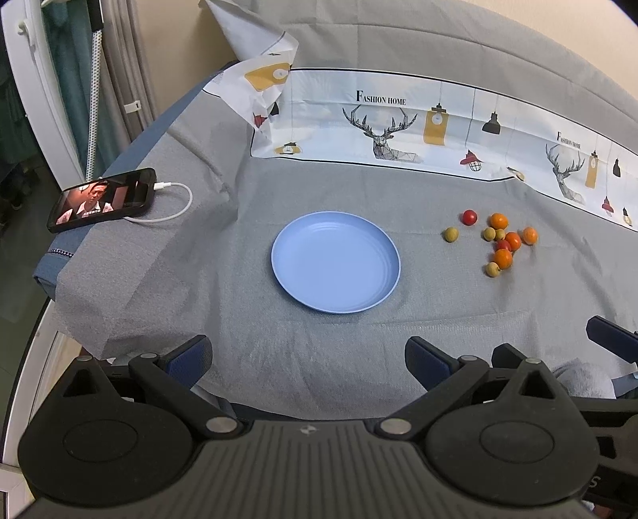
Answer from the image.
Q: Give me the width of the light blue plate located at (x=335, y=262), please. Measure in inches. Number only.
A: 7.7
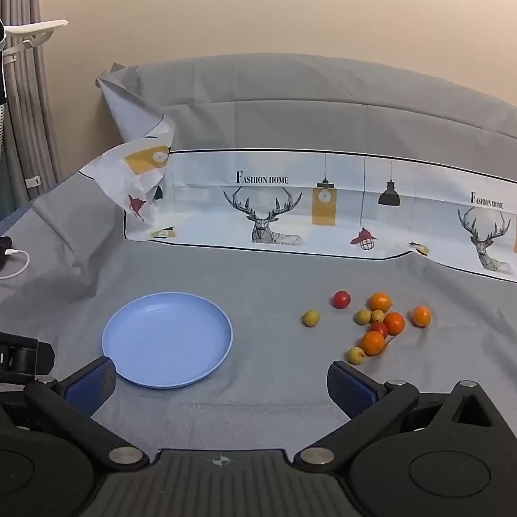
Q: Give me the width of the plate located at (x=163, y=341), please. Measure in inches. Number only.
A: 7.7
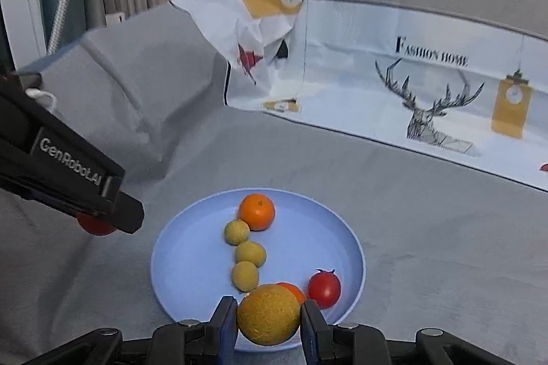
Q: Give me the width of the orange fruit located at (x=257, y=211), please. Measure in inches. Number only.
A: 1.5
